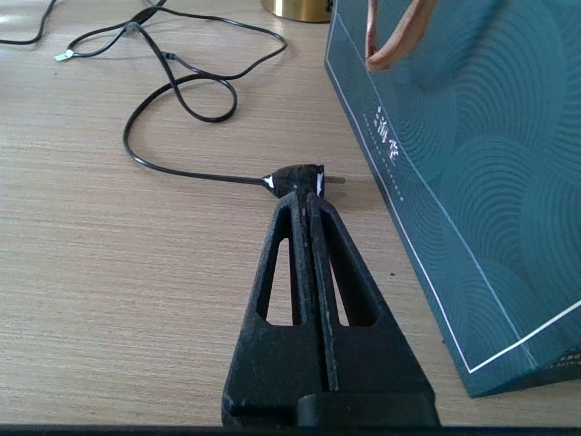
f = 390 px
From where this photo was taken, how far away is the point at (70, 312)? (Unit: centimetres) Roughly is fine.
23 cm
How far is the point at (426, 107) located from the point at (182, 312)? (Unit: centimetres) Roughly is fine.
18 cm
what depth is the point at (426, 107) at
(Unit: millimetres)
216 mm
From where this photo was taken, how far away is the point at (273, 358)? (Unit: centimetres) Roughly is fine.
7 cm
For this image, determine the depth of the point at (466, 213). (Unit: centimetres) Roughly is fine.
20 cm
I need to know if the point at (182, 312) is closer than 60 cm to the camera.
Yes
